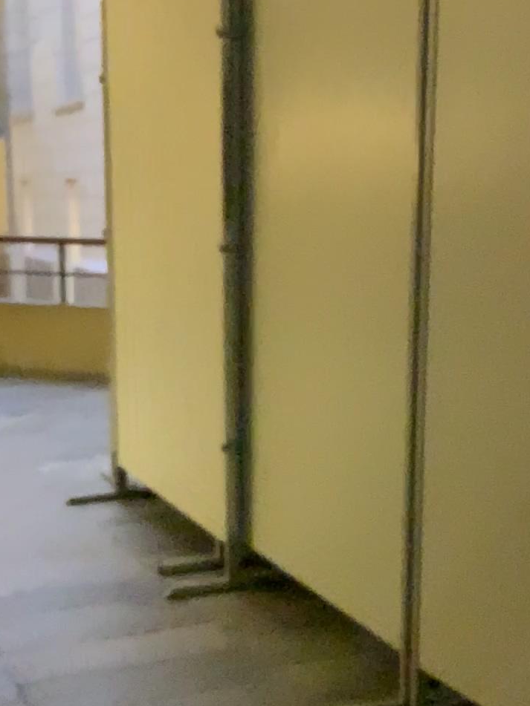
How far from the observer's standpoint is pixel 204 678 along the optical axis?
2.95m

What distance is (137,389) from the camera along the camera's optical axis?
444 cm

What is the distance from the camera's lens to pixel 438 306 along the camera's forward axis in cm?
256

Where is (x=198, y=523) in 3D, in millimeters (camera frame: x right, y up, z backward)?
(-218, -561, -3912)

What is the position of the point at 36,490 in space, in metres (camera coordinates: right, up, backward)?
(-0.92, -0.55, -4.80)

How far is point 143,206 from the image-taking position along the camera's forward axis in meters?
4.22

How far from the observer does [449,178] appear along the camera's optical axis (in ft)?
8.19

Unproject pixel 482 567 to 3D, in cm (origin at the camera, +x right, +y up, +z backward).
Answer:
(45, -45, -246)

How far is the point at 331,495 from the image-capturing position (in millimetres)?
3090

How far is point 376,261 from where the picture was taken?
282 cm

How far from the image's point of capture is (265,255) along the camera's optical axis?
11.1ft

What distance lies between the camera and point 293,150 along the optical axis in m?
3.19
